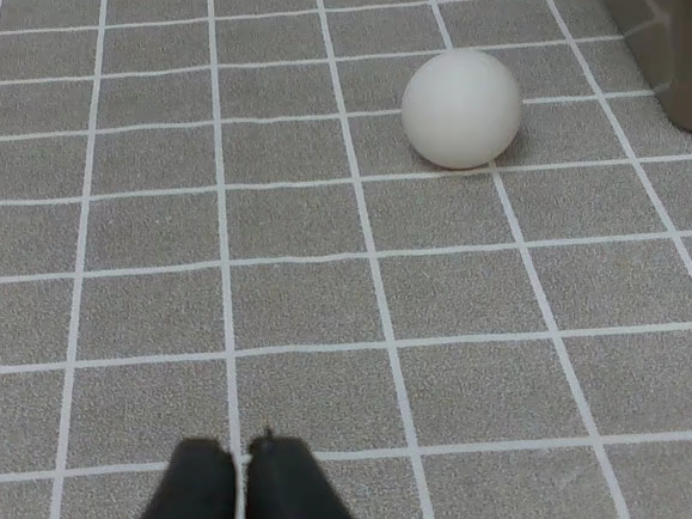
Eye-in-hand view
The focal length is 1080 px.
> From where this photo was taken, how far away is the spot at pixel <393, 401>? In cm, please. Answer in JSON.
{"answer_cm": 30.5}
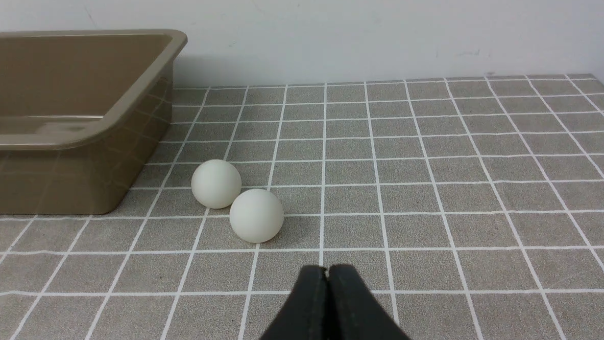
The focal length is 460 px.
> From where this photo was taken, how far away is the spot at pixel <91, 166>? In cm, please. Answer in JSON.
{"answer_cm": 35.6}
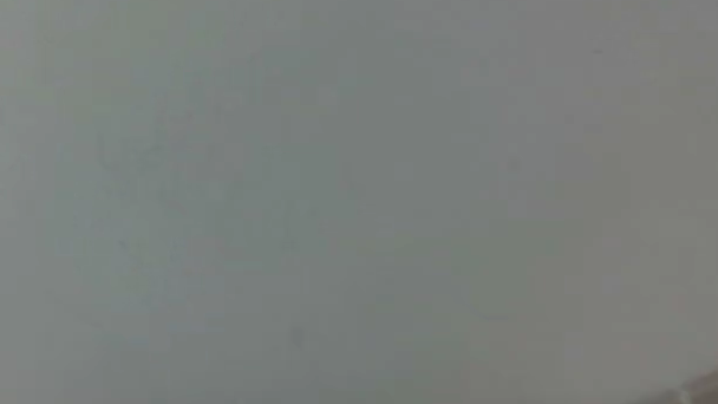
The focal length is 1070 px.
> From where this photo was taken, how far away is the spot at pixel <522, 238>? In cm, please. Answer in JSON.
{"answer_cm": 47.1}
